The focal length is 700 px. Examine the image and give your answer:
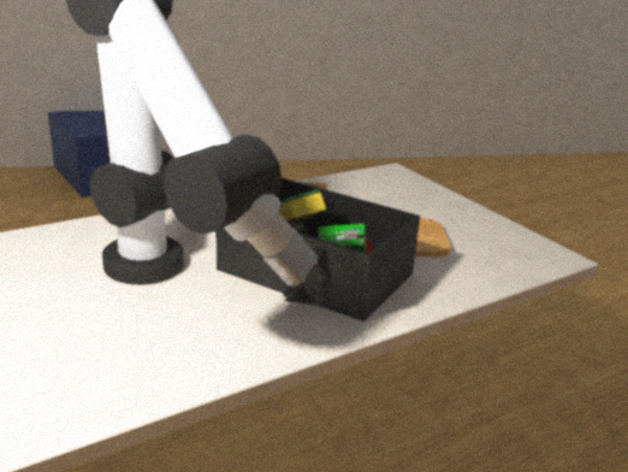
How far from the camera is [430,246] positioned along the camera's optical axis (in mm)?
1394

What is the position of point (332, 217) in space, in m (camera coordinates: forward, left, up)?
(1.329, -0.036, 0.035)

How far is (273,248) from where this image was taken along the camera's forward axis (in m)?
0.960

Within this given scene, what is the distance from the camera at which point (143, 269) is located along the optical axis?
118.7cm

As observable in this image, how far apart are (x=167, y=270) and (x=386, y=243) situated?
0.381 m

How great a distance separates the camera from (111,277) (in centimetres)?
120.8

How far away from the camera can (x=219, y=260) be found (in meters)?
1.250

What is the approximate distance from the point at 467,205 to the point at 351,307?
591 mm

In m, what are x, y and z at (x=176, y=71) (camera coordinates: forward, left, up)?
(0.962, 0.186, 0.222)

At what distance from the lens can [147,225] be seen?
1.186m

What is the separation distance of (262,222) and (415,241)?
0.411m

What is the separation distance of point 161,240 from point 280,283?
8.68 inches

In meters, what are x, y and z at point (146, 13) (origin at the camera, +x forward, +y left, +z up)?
(1.007, 0.237, 0.313)

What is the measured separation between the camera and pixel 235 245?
1.218 meters

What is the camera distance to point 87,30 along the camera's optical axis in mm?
1053

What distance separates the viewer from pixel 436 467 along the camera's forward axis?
5.788 ft

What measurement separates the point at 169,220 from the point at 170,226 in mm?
29
